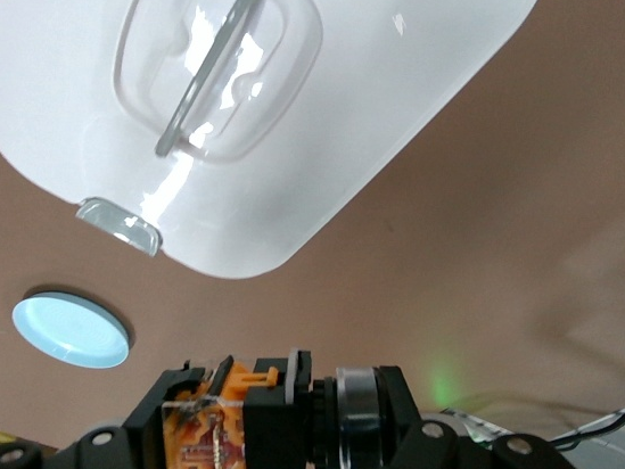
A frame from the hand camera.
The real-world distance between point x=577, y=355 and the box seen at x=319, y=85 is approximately 57.6 cm.
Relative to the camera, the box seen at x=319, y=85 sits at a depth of 25.0 cm.
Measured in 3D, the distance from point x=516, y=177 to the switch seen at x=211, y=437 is 40.9 cm.
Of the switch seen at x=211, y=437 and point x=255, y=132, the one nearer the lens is the switch seen at x=211, y=437.
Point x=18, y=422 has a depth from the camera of 103.2 cm.
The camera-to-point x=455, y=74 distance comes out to 23.9 cm.
